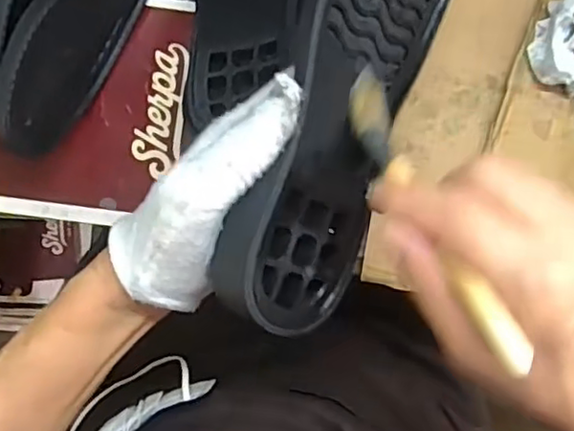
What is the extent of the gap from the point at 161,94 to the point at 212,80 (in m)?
0.084

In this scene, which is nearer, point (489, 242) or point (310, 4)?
point (489, 242)

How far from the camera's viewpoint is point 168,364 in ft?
1.326

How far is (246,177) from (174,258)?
0.044 meters

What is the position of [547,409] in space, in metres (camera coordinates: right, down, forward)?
(0.098, 0.073, 0.226)

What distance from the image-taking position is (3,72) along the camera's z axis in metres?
0.349

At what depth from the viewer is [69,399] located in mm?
307

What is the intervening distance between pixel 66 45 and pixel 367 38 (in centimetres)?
18.6

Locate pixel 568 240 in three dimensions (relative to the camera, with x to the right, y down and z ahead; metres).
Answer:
(0.099, 0.009, 0.210)

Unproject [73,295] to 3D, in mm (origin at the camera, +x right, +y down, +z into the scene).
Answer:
(-95, 36, 293)

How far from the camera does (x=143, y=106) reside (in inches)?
16.87

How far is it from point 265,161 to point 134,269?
7.4 cm

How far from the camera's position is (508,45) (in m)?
0.401

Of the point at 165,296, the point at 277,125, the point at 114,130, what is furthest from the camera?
the point at 114,130

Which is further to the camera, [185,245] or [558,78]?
[558,78]

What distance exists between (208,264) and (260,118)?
0.066 m

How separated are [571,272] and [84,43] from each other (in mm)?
315

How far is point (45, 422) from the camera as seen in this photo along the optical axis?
306 millimetres

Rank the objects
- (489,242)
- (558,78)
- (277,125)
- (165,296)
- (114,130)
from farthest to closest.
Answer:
(114,130), (558,78), (165,296), (277,125), (489,242)

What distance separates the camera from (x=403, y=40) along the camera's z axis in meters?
0.309

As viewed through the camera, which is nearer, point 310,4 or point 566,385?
point 566,385

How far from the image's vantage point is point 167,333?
418 mm

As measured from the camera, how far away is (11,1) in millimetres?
352
